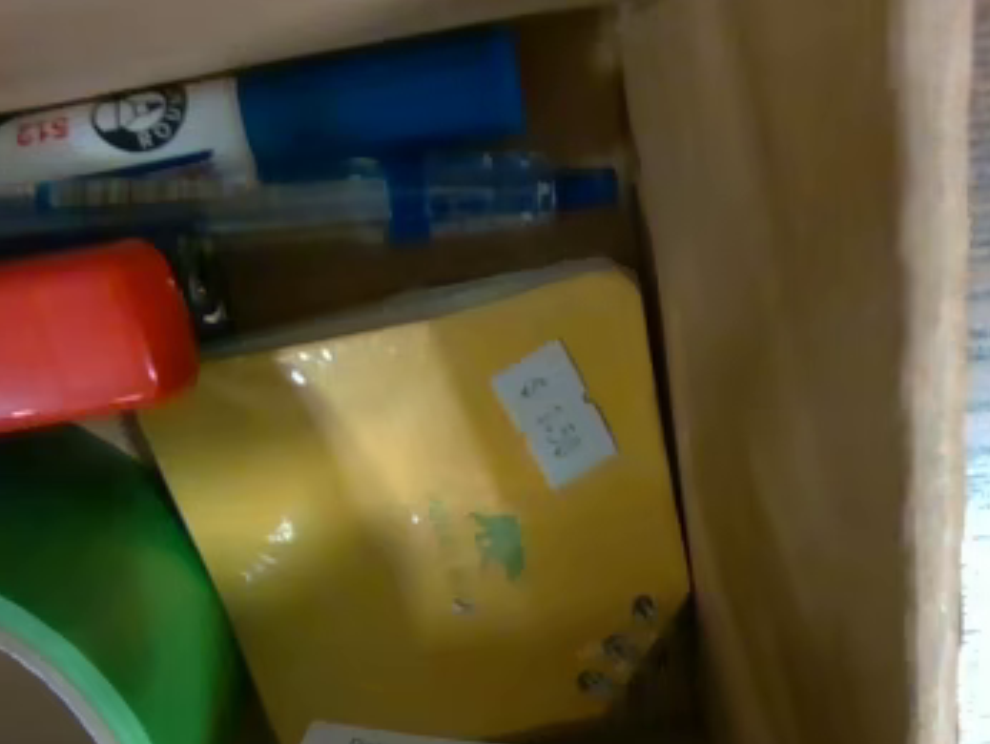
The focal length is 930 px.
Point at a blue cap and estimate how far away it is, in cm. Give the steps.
Pixel: (424, 93)
Opposite edges: (244, 118), (519, 79)
Size in pixels = sqrt((519 - 244)^2 + (118 - 79)^2) = 278 px
Actual size: about 3.8 cm
Distance = focal length * actual size / size in pixels = 930 * 3.8 / 278 = 12.7 cm
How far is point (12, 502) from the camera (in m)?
0.129
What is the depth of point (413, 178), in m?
0.131
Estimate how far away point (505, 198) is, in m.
0.133
